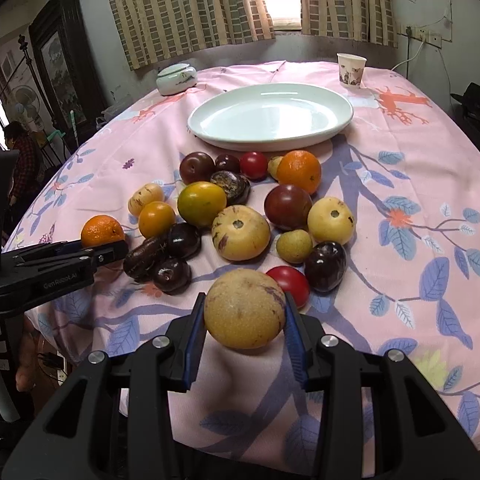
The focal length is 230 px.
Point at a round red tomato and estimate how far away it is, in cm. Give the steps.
Pixel: (291, 280)
Edge pixels: (277, 266), (308, 299)
Span in the image = √((308 − 277)² + (299 − 266)²) = 45 px
Physical span ≈ 3.0 cm
Distance = focal length × physical span / span in the image = 230 × 3.0 / 45 = 15.3 cm
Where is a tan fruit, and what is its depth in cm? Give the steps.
Pixel: (240, 230)
Edge pixels: (211, 236), (269, 228)
Span in the image = √((269 − 211)² + (236 − 228)²) = 59 px
Physical span ≈ 4.4 cm
Distance = focal length × physical span / span in the image = 230 × 4.4 / 59 = 17.2 cm
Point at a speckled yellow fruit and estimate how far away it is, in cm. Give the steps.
Pixel: (246, 302)
Edge pixels: (204, 308), (284, 308)
Span in the image = 284 − 204 = 80 px
Physical span ≈ 3.8 cm
Distance = focal length × physical span / span in the image = 230 × 3.8 / 80 = 10.9 cm
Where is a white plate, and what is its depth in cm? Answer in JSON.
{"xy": [270, 117], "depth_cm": 32.9}
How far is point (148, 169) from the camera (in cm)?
30.6
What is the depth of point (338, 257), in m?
0.145
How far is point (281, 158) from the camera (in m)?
0.223
